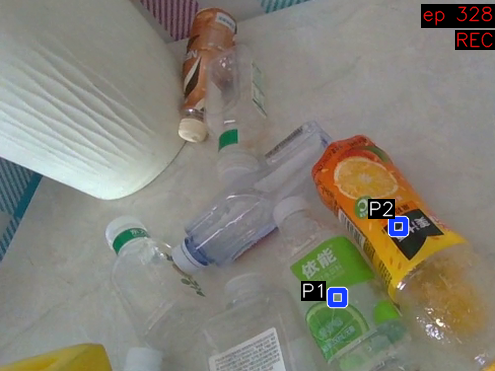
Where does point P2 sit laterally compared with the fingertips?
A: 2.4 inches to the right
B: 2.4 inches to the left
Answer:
A
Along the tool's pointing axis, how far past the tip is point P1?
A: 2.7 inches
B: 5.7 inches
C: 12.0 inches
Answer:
B
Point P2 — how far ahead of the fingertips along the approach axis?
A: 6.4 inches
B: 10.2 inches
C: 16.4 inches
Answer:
A
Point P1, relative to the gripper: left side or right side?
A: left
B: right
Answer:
B
